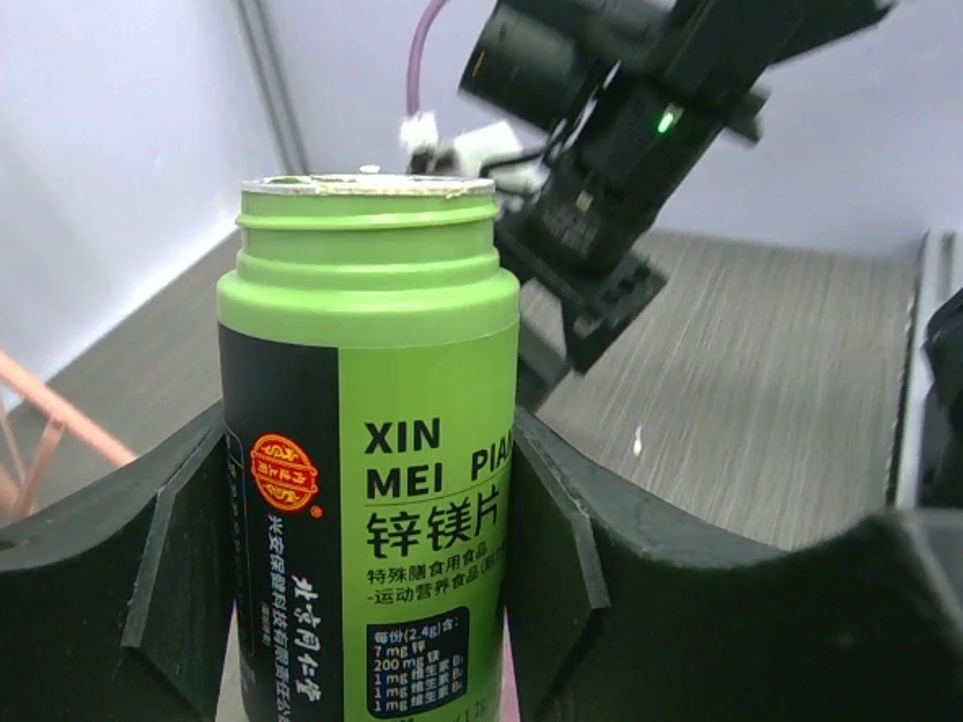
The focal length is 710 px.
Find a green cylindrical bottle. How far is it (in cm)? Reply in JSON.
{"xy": [369, 297], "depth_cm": 9.4}
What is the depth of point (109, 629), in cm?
7.3
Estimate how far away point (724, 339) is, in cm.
58.0
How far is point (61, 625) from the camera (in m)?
0.062
